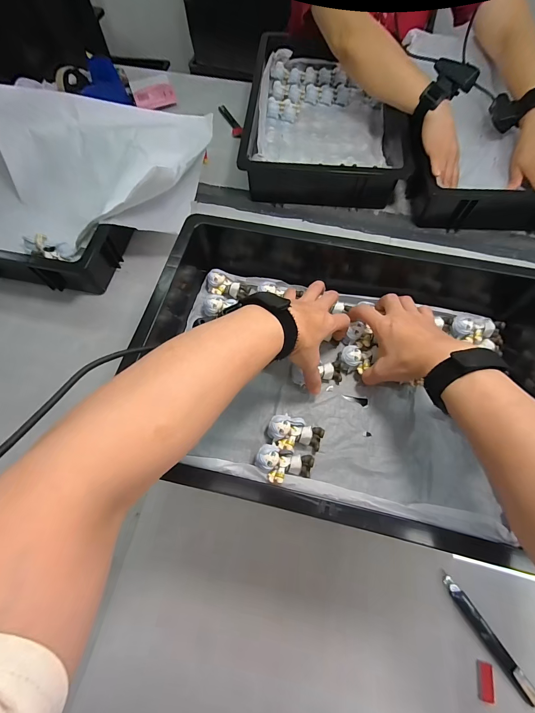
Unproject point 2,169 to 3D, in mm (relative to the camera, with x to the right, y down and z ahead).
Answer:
(-523, -370, 617)

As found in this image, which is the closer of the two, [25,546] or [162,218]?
[25,546]

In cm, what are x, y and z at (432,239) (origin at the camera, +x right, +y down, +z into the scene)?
(31.3, -22.3, 59.4)

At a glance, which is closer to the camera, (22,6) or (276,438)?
(276,438)

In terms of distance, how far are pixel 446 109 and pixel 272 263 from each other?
1.358ft

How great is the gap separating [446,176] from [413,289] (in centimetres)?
27.8

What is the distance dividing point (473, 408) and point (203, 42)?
6.570 ft

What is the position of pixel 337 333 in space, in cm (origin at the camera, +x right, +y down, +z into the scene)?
(9.0, -3.0, 40.0)

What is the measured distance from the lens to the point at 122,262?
0.582m

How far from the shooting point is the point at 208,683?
33.5 cm

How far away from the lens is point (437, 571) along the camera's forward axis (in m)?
0.384

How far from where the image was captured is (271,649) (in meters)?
0.352

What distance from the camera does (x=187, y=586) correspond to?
1.215 ft

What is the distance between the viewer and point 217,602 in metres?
0.370

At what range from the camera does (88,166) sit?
0.595 meters

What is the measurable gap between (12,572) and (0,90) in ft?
2.600

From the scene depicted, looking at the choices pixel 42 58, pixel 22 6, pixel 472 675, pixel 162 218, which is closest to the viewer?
pixel 472 675

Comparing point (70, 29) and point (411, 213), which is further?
point (70, 29)

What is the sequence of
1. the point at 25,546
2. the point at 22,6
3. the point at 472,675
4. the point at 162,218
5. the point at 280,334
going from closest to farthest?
the point at 25,546
the point at 280,334
the point at 472,675
the point at 162,218
the point at 22,6

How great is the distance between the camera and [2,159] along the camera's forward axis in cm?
60.7

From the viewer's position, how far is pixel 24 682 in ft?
0.338

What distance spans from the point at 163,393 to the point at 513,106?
82.8cm

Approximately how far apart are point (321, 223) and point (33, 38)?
2.386 ft
